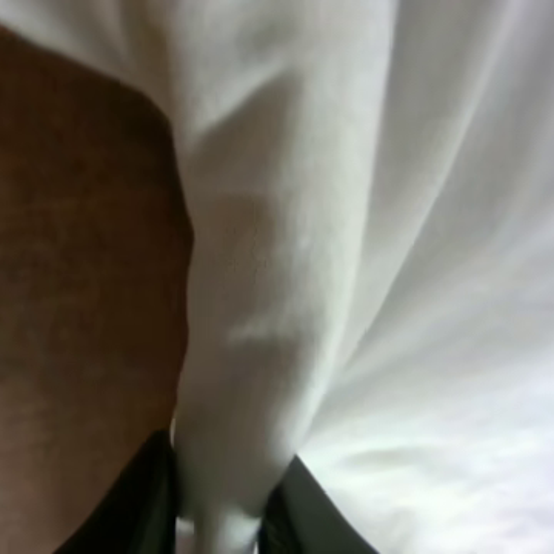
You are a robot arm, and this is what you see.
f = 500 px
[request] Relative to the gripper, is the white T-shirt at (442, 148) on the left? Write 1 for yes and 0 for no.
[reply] 0
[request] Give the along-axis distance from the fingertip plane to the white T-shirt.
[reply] That'd be 4 cm.
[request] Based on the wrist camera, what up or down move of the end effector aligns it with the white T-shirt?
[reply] Shift 5 cm up to line up.
